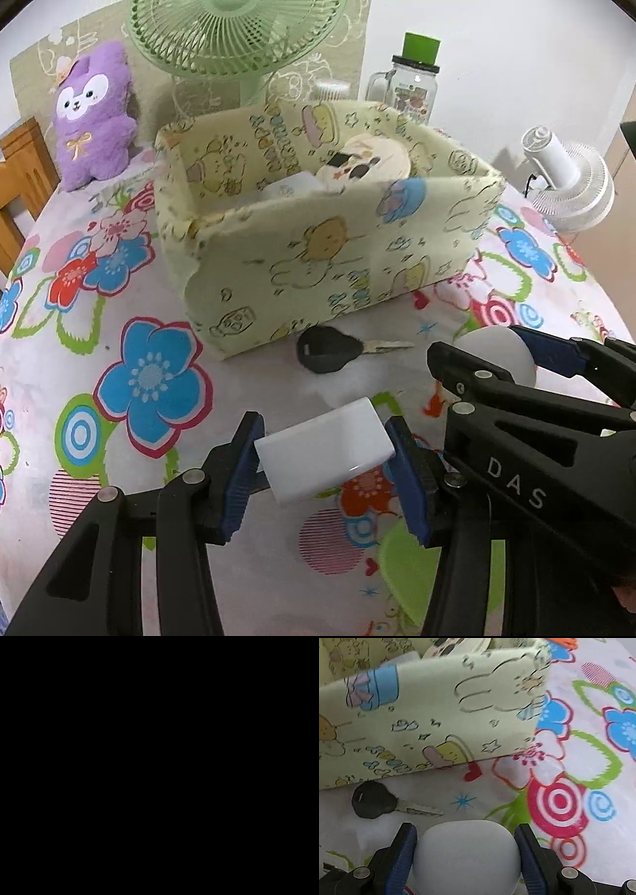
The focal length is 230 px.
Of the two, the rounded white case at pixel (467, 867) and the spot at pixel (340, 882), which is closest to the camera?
the spot at pixel (340, 882)
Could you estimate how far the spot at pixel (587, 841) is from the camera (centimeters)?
15cm
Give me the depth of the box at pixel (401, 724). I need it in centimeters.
12cm
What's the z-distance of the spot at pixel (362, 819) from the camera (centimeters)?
16cm
